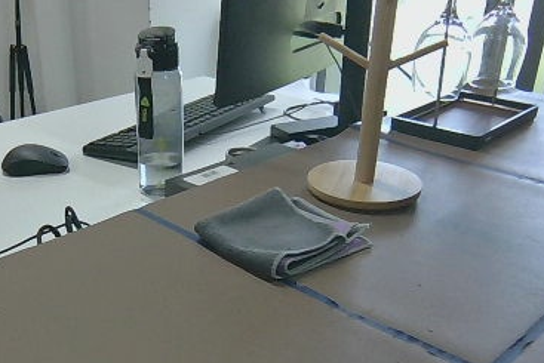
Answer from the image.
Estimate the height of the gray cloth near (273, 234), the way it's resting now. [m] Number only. 0.021
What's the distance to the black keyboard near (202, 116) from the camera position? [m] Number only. 1.266
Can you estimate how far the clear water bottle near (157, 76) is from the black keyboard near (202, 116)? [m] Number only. 0.325
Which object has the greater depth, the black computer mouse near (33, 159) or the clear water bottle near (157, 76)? black computer mouse
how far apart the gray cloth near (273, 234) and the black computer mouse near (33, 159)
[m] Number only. 0.571
